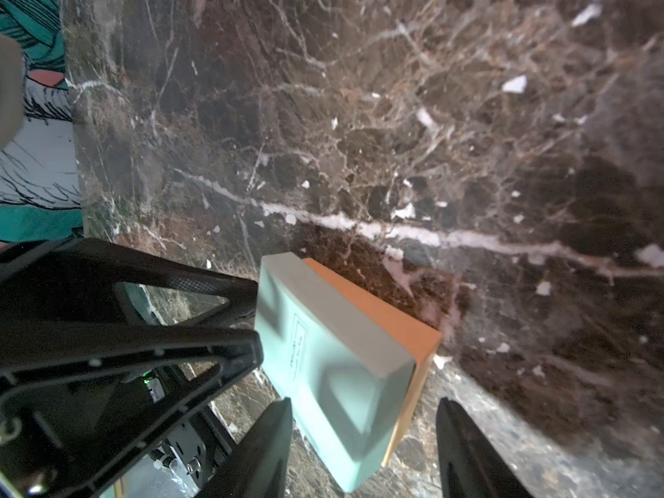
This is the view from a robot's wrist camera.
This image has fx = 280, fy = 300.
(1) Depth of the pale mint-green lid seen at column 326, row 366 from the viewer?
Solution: Approx. 9.8 centimetres
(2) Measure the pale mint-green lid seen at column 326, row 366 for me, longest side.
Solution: Approx. 8.6 centimetres
